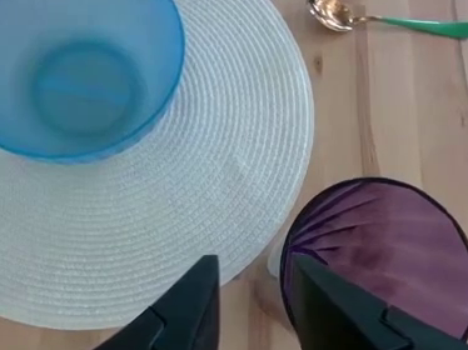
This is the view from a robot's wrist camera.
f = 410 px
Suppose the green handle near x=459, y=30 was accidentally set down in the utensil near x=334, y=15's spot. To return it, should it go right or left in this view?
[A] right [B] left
[A] right
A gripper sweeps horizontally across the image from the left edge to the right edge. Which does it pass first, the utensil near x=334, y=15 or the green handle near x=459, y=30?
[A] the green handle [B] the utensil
[B] the utensil
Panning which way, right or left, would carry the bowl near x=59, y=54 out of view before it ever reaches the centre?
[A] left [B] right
[B] right
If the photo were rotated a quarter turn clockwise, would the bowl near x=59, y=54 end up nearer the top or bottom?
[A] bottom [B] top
[B] top
